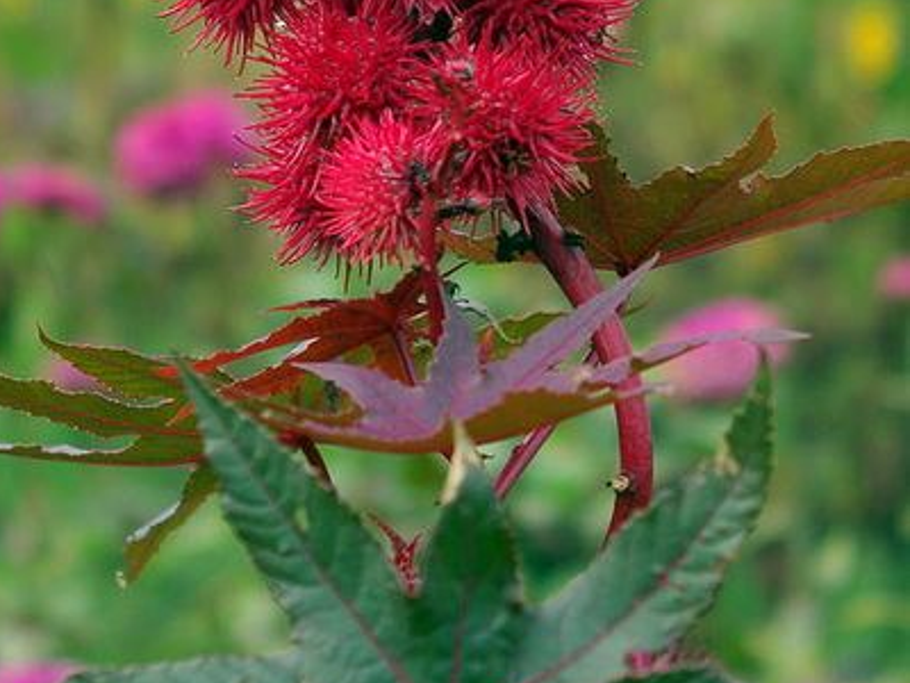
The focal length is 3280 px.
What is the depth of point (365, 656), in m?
0.443
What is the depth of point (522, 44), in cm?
51.4
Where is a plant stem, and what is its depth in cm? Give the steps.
Location: (606, 351)
Opposite edges: (549, 212), (642, 508)
Apparent size = √((642 - 549)² + (508 - 212)²) = 310 px
Physical size ≈ 4.7 cm
Depth = focal length × physical size / apparent size = 3280 × 4.7 / 310 = 49.7 cm
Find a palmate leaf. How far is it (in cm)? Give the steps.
Location: (494, 383)
Opposite edges: (280, 424), (799, 333)
Apparent size = √((799 - 280)² + (424 - 333)²) = 527 px
Physical size ≈ 7.4 cm
Depth = focal length × physical size / apparent size = 3280 × 7.4 / 527 = 46.1 cm
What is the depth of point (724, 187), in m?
0.520
